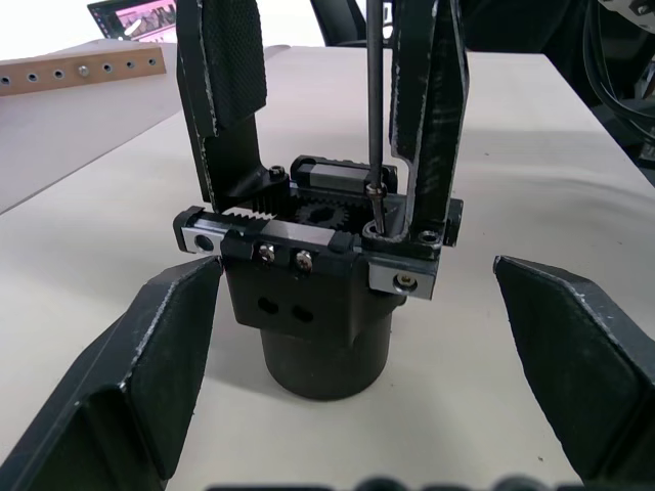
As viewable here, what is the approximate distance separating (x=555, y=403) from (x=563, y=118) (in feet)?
1.12

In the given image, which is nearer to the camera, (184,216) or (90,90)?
(184,216)

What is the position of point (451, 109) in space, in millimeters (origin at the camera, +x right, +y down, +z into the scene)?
(24, -26, 76)

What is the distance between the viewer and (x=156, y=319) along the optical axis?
0.219ft

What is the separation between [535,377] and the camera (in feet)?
0.27

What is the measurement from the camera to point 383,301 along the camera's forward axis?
11.1 centimetres

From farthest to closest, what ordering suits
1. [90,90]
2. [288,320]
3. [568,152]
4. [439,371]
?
[90,90] → [568,152] → [439,371] → [288,320]

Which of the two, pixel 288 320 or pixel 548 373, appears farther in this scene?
pixel 288 320

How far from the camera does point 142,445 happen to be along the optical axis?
6.2 centimetres

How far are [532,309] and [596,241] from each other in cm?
14.7

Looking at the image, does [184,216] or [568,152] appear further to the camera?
[568,152]

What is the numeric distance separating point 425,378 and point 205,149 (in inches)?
4.05

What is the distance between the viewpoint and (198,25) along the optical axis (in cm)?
8.2

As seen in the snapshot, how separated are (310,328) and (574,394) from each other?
0.06 metres

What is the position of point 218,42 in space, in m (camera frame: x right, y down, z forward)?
(-0.024, -0.045, 0.088)

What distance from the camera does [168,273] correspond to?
8.2cm

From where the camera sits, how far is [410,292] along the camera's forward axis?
9.9cm

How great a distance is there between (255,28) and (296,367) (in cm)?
9.7

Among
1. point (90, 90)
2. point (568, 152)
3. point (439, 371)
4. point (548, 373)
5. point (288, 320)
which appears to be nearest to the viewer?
point (548, 373)

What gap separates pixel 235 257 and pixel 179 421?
0.132 ft

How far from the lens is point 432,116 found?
0.256 feet

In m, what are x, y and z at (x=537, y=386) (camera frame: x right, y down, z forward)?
(0.043, 0.029, 0.082)

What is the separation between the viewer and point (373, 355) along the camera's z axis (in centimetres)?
12.9
